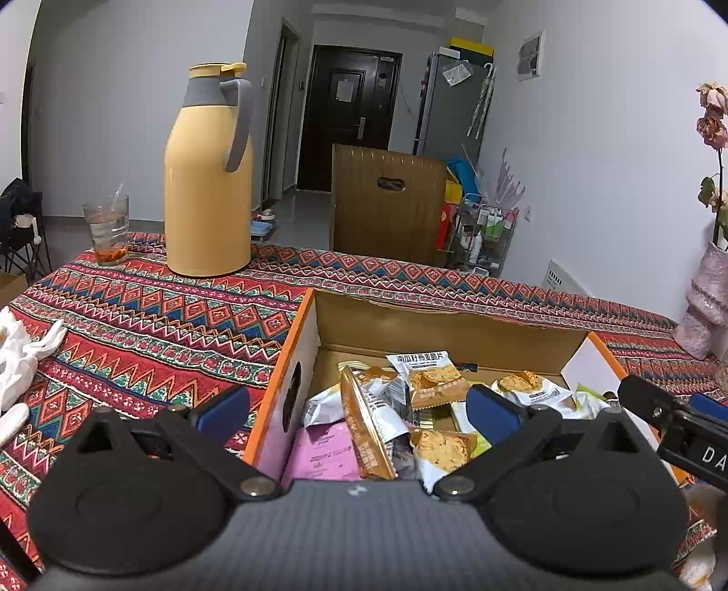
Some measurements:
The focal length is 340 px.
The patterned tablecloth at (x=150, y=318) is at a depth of 0.35 m.
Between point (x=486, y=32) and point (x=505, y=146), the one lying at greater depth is point (x=486, y=32).
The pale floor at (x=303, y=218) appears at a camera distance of 3.33 m.
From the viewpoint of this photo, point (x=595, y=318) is 0.53 m away.
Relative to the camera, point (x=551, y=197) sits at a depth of 1.45 m.
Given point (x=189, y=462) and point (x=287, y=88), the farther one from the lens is point (x=287, y=88).
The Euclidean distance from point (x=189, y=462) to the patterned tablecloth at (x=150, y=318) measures 0.35 m.
